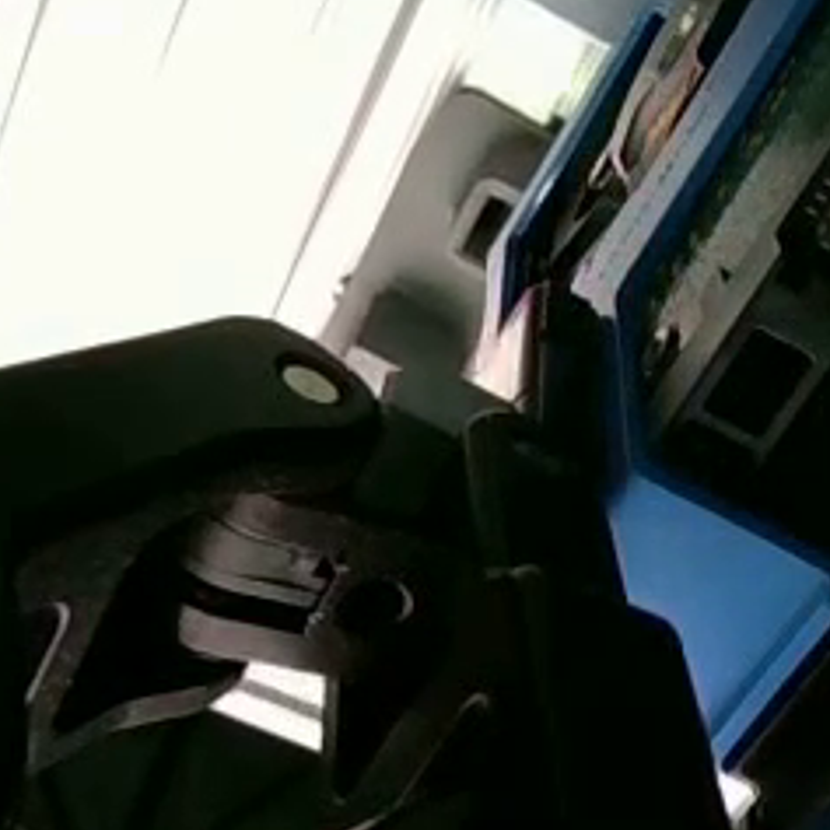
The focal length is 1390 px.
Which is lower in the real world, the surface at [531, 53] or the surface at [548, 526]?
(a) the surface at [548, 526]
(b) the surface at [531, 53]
(b) the surface at [531, 53]
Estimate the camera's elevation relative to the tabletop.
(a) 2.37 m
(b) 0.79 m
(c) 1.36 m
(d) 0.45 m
(d) 0.45 m
